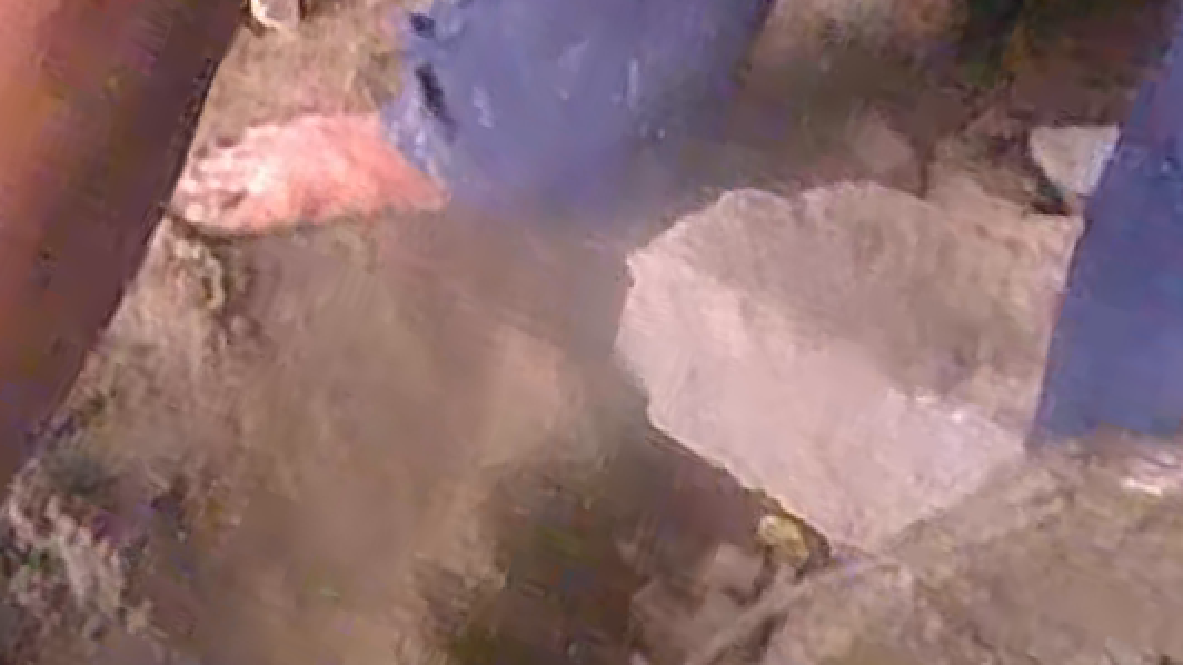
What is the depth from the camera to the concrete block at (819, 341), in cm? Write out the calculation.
Edges: (617, 350), (1047, 350)
True span across the view: about 19.6 cm
Span in the image = 1047 - 617 = 430 px
Focal length: about 1540 px
Distance from the camera = focal length * true span / span in the image = 1540 * 19.6 / 430 = 70.2 cm
